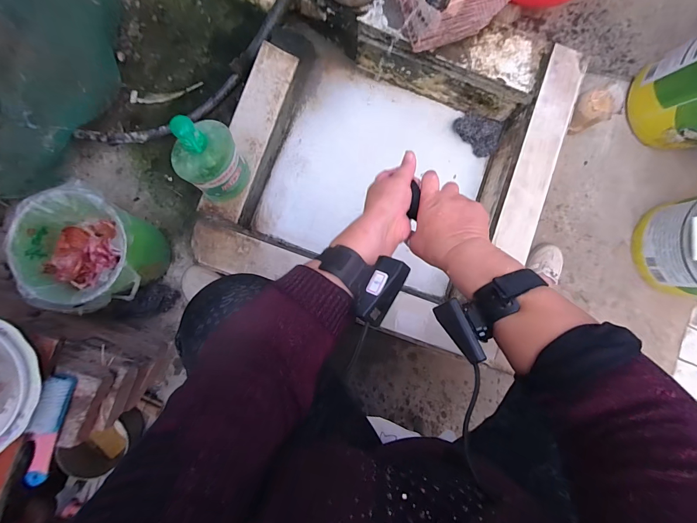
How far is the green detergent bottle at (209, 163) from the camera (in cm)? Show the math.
Edges: (212, 119), (212, 201)
Real size ≈ 15.1 cm
Apparent size = 201 − 119 = 82 px
Focal length ≈ 330 px
Distance from the camera = focal length × real size / apparent size = 330 × 15.1 / 82 = 60.8 cm
